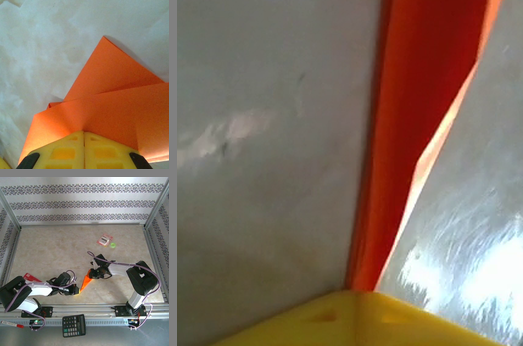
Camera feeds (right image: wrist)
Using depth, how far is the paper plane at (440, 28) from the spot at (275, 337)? About 5.9 cm
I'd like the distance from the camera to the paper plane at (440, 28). About 8.6 cm
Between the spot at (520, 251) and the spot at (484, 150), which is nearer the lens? The spot at (484, 150)
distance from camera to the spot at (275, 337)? About 7.5 cm
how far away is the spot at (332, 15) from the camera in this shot About 7.5 cm
